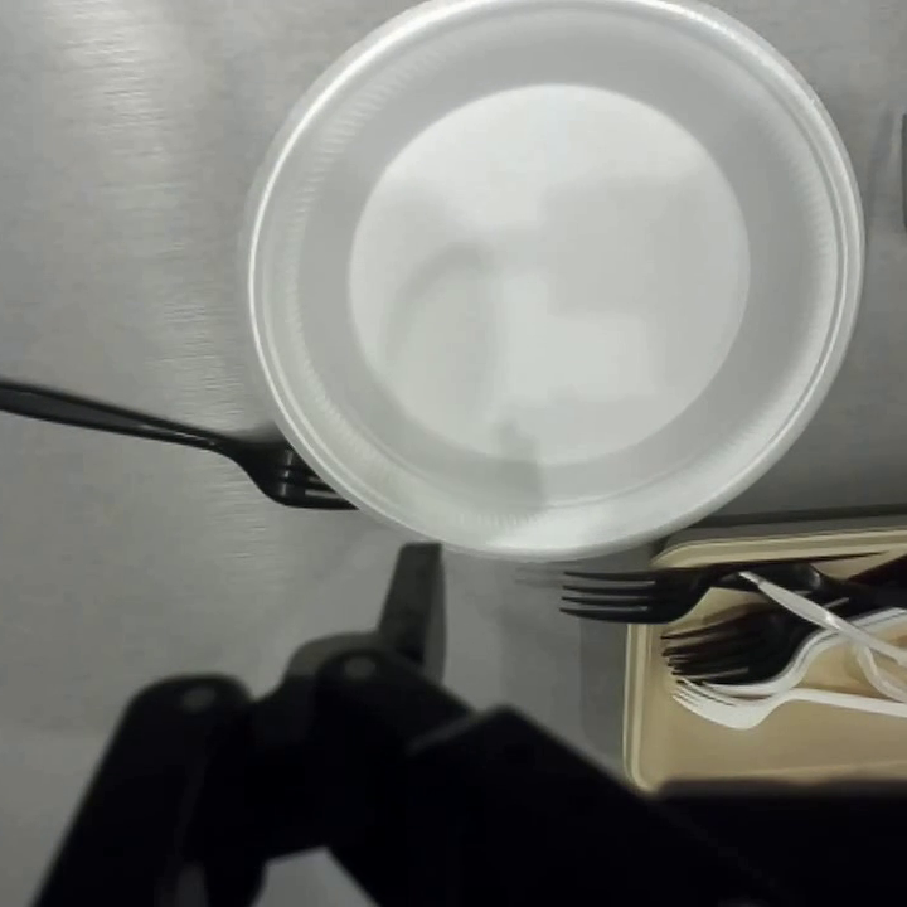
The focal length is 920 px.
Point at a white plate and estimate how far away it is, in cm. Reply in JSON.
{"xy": [553, 243], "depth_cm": 34.7}
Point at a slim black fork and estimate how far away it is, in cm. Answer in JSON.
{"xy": [273, 464], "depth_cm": 39.2}
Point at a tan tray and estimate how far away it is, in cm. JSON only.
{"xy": [816, 741], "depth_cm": 47.2}
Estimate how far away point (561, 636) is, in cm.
45.4
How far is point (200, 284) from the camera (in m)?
0.348
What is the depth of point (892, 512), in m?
0.427
